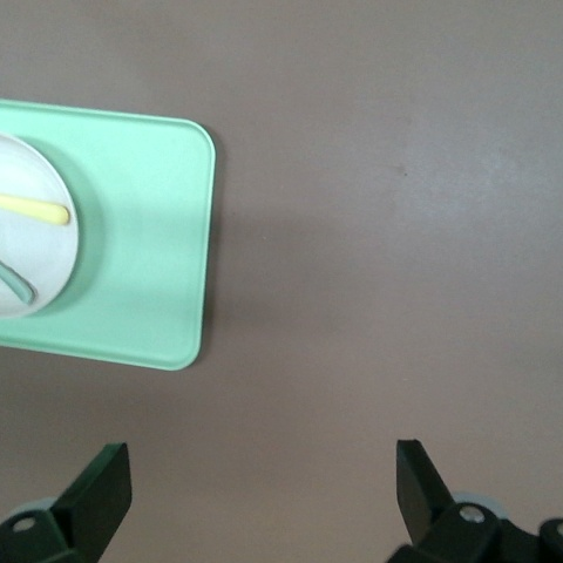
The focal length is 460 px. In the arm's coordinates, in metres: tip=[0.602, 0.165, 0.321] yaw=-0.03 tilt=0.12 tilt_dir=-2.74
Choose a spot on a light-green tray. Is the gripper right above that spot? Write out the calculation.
Light-green tray: at (135, 173)
Spot straight below the gripper: (314, 288)
Error right in the picture ≈ -0.188 m
Error up in the picture ≈ 0.122 m
Picture right, in the arm's axes = (cos(yaw), sin(yaw)) = (cos(-0.03), sin(-0.03)) = (1.000, -0.030)
Picture up, in the arm's axes = (-sin(yaw), cos(yaw)) = (0.030, 1.000)
Move = error right · picture right + error up · picture up = -0.188 · (1.000, -0.030) + 0.122 · (0.030, 1.000) = (-0.184, 0.128) m
Goal = tip + move = (0.602, 0.165) + (-0.184, 0.128) = (0.418, 0.293) m
Length of the move = √((-0.184)² + 0.128²) = 0.224 m
Lined up (within 0.02 m)? 0.224 ≥ 0.02, so no
